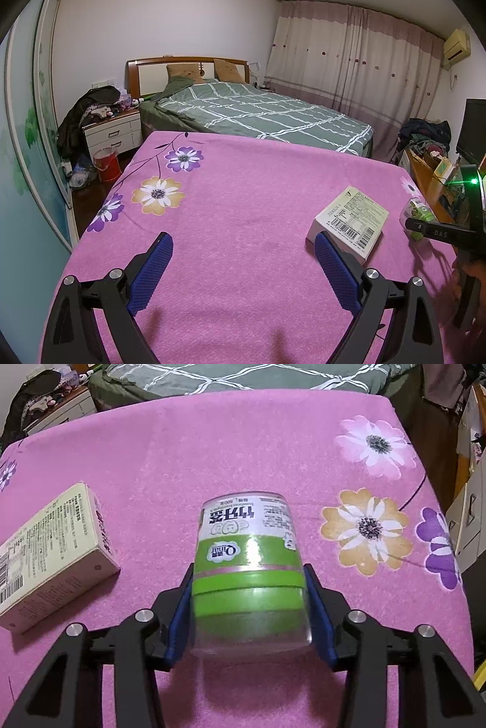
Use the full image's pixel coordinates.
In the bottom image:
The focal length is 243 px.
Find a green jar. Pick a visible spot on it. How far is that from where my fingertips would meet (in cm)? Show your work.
Where the fingertips would meet: at (251, 576), depth ~ 12.9 cm
Green jar: at (248, 563), depth ~ 8.8 cm
Ahead = object depth - fingertip depth = 8.8 - 12.9 = -4.1 cm
Right of the fingertips ~ -0.2 cm
Down from the fingertips ~ -1.7 cm
Total distance = sqrt(ahead**2 + right**2 + down**2) = sqrt((-4.1)**2 + (-0.2)**2 + (-1.7)**2) = 4.4 cm
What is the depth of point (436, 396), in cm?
173.3
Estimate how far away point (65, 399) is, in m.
1.280
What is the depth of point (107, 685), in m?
0.092
